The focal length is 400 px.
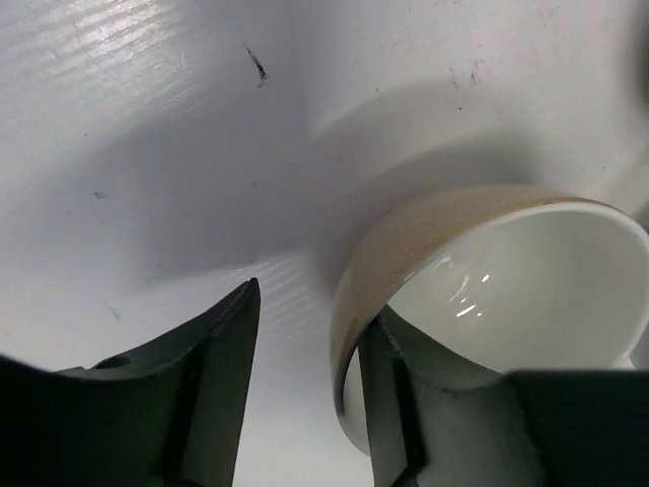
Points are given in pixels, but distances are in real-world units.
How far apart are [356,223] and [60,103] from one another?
0.110 metres

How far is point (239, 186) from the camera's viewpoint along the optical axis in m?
0.146

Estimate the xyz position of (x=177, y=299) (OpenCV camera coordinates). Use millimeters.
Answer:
(-60, 22, 164)

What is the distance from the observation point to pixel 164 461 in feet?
0.223

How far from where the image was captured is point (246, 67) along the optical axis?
127 millimetres

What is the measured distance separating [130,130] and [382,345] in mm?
105

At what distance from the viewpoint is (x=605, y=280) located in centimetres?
14.3

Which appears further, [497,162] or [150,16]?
[497,162]

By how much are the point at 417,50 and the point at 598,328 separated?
12.4 cm

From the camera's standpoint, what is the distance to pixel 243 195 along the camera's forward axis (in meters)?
0.148

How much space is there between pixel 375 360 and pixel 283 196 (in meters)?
0.082

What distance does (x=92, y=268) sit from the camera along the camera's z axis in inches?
5.85

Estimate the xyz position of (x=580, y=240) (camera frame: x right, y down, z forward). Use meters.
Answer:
(0.094, -0.002, 0.143)

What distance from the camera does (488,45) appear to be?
5.58 inches

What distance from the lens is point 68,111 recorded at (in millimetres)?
122

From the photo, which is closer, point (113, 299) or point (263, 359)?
point (113, 299)

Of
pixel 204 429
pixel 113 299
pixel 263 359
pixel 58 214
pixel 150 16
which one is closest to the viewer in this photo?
pixel 204 429
